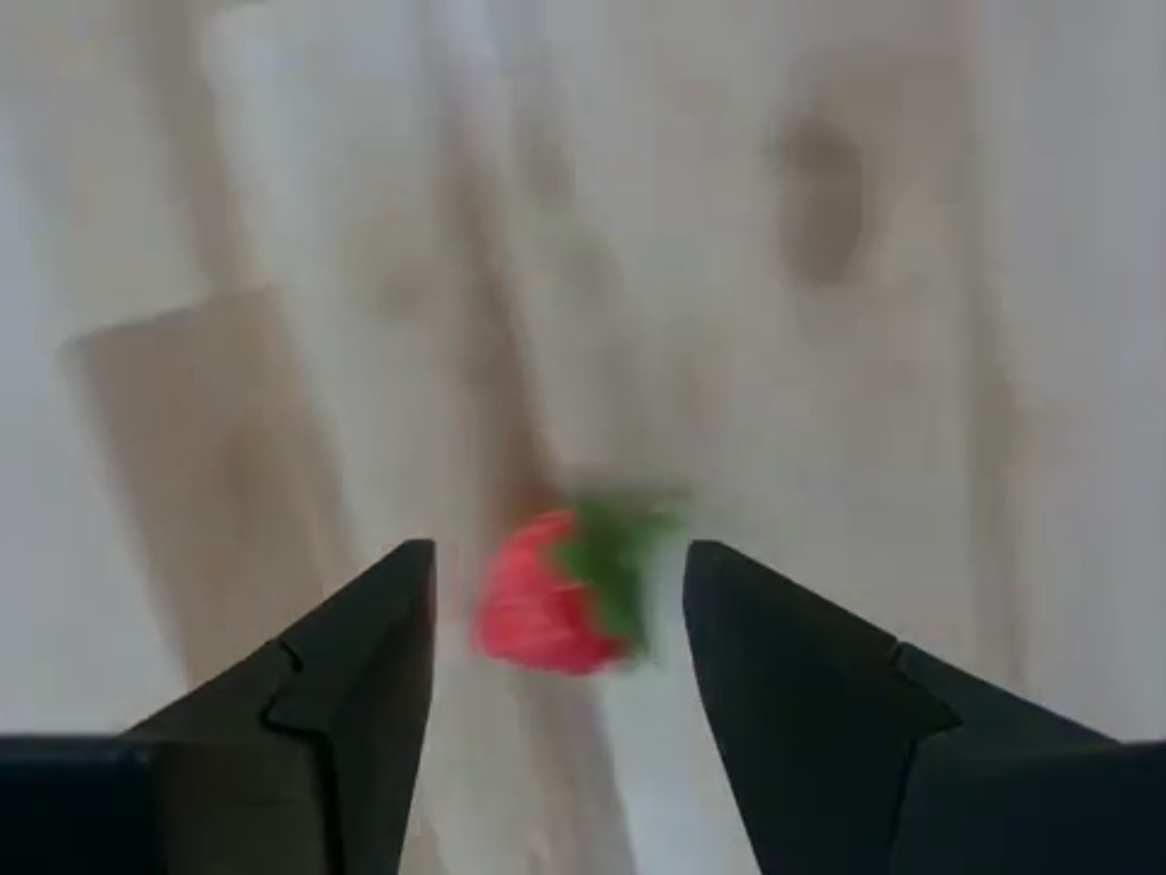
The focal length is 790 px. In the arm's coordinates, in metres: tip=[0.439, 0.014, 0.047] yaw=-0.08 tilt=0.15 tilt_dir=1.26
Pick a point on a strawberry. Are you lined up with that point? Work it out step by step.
Strawberry: at (559, 606)
Spot straight below the gripper: (544, 484)
Gap right in the image ≈ 0.003 m
Gap up in the image ≈ -0.021 m
Image right, in the arm's axes = (cos(yaw), sin(yaw)) = (cos(-0.08), sin(-0.08)) = (0.997, -0.080)
Image up, in the arm's axes = (-sin(yaw), cos(yaw)) = (0.080, 0.997)
Move = gap right * image right + gap up * image up = 0.003 * (0.997, -0.080) + (-0.021) * (0.080, 0.997) = (0.001, -0.021) m
New position = tip + move = (0.439, 0.014) + (0.001, -0.021) = (0.440, -0.007) m
Length of the move = sqrt(0.001^2 + (-0.021)^2) = 0.021 m
Lined up (within 0.02 m)? 0.021 >= 0.02, so no
